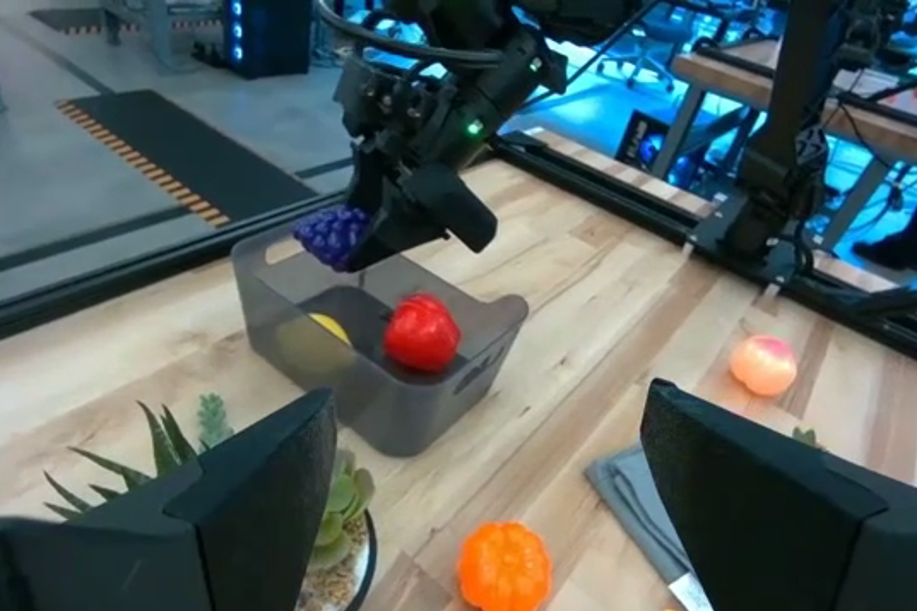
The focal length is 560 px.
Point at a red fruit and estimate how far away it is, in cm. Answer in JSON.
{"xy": [421, 334], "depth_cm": 42.1}
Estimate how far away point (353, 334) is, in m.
0.475
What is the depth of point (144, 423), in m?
0.371
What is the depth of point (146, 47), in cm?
380.4
